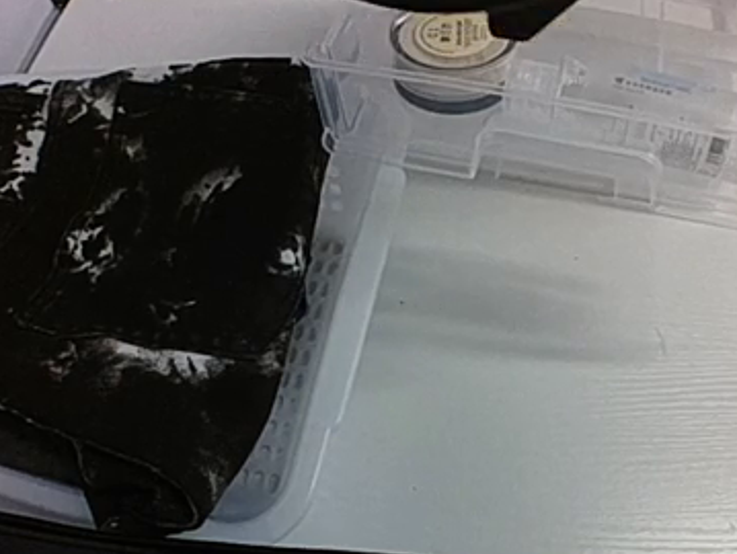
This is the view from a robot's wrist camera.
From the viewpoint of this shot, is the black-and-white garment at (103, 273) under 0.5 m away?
Yes

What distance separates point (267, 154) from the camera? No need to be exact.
0.35 m

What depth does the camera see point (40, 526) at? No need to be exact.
0.27 m

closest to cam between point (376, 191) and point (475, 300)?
Point (376, 191)

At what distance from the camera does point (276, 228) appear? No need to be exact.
0.33 m

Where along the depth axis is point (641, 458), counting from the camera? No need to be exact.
0.37 m

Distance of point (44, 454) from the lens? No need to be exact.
0.30 m

